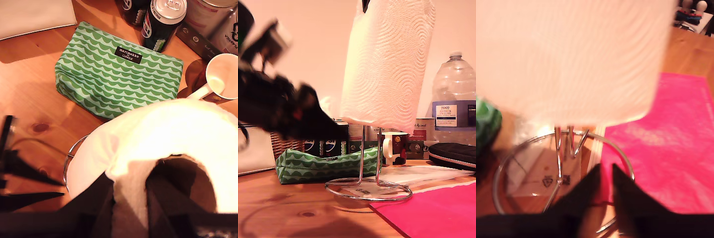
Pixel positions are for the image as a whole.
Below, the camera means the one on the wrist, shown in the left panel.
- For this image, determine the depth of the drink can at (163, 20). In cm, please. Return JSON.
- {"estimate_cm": 35.8}
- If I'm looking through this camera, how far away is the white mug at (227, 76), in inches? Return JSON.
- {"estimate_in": 16.8}
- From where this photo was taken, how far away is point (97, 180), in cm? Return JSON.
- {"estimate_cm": 10.3}
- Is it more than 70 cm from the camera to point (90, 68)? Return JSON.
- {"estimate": false}
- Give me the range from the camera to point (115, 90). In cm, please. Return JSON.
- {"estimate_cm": 40.6}
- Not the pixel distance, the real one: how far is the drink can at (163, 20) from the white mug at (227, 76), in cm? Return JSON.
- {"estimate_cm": 17.2}
